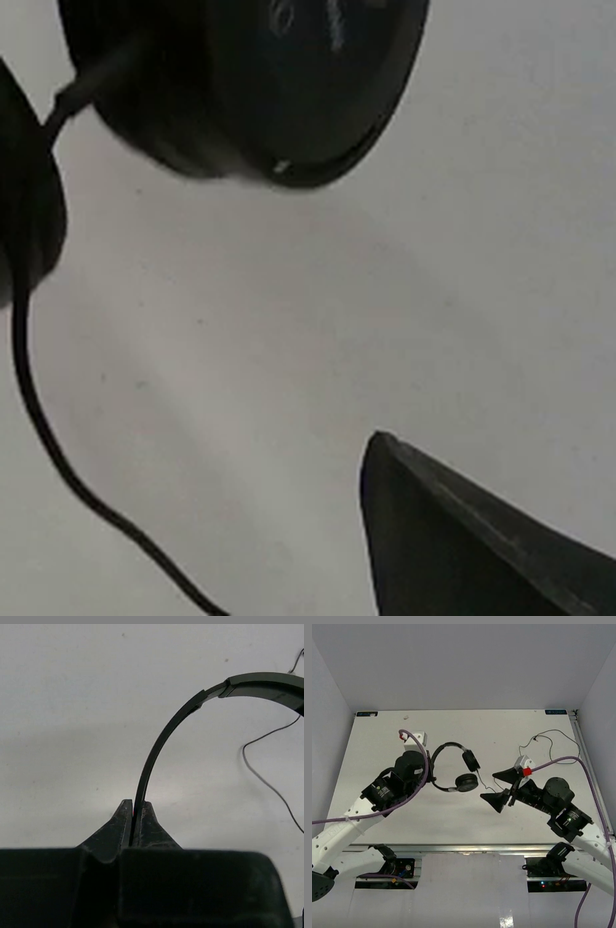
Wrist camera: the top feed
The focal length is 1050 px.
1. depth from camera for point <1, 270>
15.8 centimeters.
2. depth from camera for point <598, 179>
57.2 centimeters.
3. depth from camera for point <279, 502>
44.0 centimeters.
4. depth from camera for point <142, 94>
16.0 centimeters.
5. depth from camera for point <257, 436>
46.1 centimeters.
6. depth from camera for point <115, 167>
56.6 centimeters.
